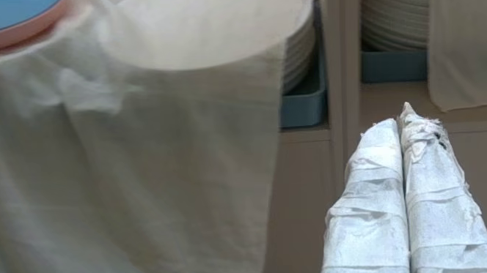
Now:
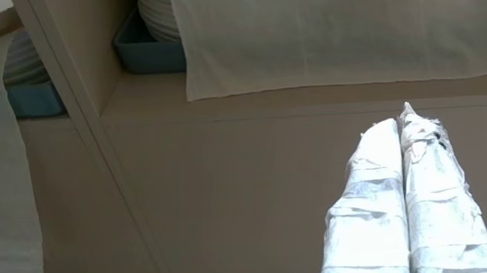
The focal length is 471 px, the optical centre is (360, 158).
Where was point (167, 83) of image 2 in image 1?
[400, 92]
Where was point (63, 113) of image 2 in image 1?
[321, 124]
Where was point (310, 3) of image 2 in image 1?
out of view
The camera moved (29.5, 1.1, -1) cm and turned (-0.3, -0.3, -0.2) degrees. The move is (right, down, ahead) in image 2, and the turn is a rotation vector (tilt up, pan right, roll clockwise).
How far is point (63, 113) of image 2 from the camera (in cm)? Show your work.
Same point in image 1: (321, 124)
Lens distortion: small
With the camera's turn undone = (321, 124) rotated by (0.3, 0.3, 0.2) degrees = (324, 121)
Disparity in x = 324 − 63 = 261 px
Pixels from centre = 324 − 360 = -36 px
Depth = (focal length × move right − pixels from centre × move ahead) ÷ disparity = (471 × 29.5 − (-36) × (-1)) ÷ 261 = (13894.5 − 36) ÷ 261 = 13858.5 ÷ 261 = 53.1 cm
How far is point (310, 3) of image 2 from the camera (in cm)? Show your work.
Same point in image 1: out of view, so can't triangulate
Depth ≈ 55.0 cm
